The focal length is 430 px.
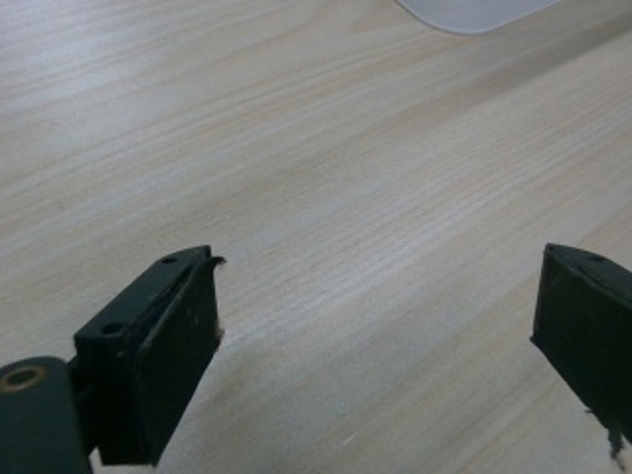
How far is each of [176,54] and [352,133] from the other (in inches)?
3.23

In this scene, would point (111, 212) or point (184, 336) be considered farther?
point (111, 212)

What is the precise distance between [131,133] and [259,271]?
0.073 metres

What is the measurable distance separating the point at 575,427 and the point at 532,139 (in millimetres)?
110

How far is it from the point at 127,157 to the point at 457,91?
13.5 centimetres

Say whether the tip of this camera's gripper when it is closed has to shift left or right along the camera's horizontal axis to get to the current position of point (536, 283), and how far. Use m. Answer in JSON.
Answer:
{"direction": "right", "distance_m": 0.057}

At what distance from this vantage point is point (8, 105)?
0.163 m

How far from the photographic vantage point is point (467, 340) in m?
0.128

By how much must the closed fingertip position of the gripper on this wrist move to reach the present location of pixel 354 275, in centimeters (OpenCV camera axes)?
(-0.5, 0.5, 2.4)

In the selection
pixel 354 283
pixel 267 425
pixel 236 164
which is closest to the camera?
pixel 267 425

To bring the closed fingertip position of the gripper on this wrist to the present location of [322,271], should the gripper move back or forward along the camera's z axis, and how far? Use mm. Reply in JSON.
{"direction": "forward", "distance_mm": 25}

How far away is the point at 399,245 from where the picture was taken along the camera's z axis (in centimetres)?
14.3

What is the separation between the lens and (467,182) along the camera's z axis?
158mm

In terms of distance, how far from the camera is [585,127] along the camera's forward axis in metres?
0.176

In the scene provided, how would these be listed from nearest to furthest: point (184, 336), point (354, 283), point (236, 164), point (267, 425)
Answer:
point (184, 336), point (267, 425), point (354, 283), point (236, 164)

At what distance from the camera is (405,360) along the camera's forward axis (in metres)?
0.125

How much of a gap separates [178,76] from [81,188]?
6.1 centimetres

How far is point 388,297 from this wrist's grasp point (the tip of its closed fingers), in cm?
2.5

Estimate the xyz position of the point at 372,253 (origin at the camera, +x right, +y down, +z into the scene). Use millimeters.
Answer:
(19, 6, 141)

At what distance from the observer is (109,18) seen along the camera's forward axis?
19.0 cm

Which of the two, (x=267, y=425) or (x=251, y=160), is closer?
(x=267, y=425)

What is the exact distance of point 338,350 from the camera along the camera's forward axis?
125 mm

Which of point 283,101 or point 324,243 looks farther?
point 283,101

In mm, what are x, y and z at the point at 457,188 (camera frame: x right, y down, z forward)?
(53, -18, 156)

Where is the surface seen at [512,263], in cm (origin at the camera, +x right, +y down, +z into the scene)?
(6.7, 0.9, 14.2)

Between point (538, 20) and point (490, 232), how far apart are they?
137mm

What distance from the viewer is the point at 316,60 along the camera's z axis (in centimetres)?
18.6
